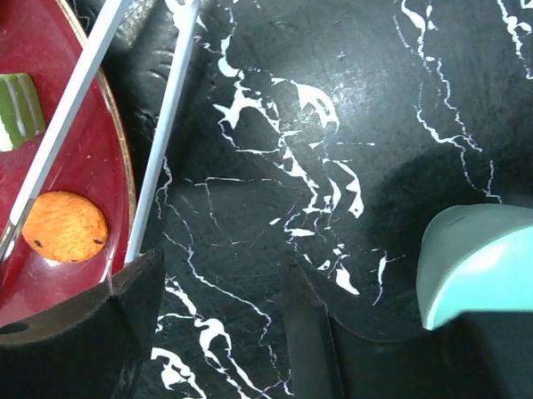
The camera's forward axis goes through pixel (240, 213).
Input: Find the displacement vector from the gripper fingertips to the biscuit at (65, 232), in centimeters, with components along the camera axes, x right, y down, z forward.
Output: (-8.2, -0.8, 5.0)
